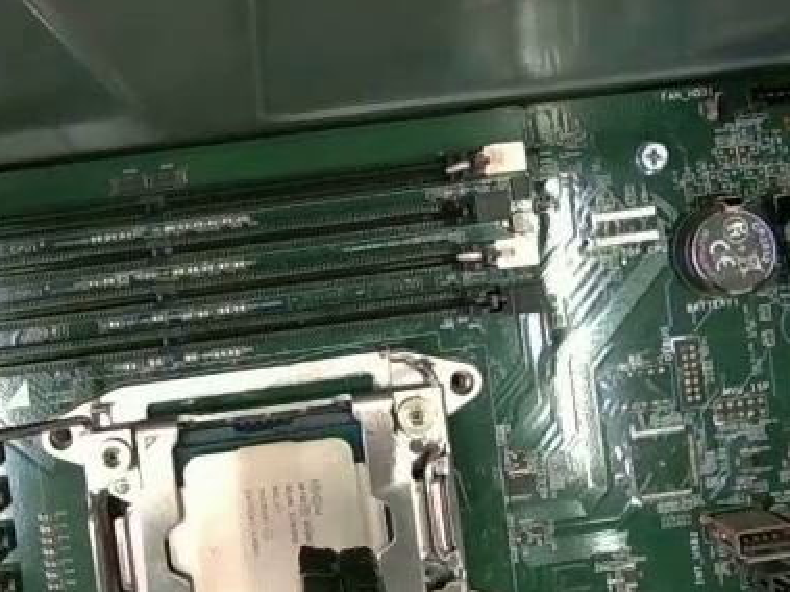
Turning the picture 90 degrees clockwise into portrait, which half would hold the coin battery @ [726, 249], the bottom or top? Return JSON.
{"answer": "bottom"}
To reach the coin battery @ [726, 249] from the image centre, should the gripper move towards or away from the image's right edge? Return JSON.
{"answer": "towards"}
